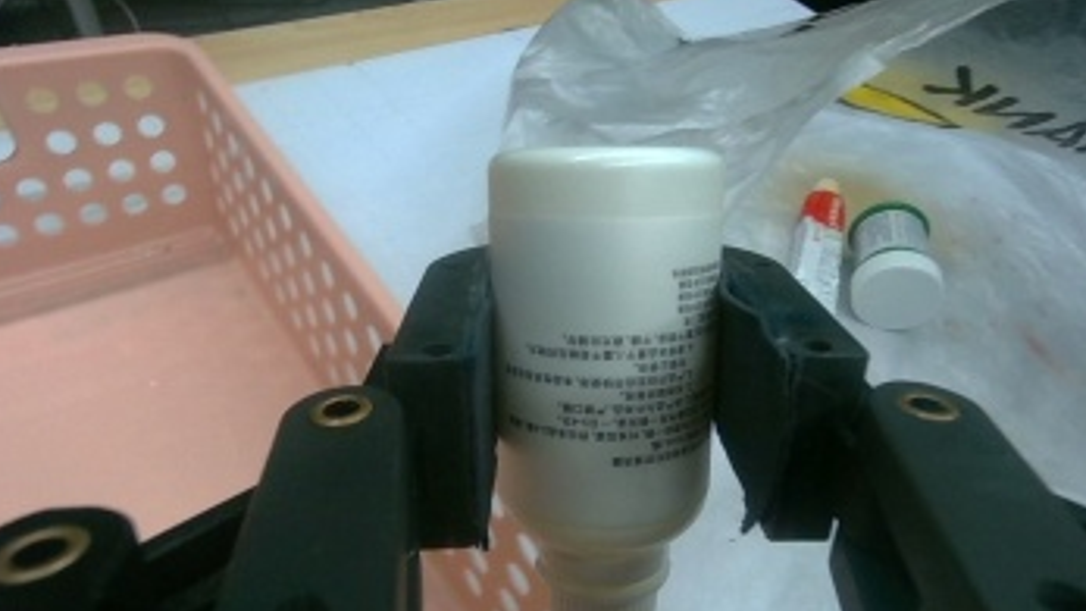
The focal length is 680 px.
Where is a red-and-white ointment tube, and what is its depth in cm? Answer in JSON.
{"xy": [818, 233], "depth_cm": 35.2}
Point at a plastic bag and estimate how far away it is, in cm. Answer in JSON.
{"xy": [1053, 352], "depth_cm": 34.3}
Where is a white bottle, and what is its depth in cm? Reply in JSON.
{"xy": [605, 214], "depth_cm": 8.8}
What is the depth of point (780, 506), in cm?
8.4
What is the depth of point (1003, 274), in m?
0.379
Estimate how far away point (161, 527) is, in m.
0.213
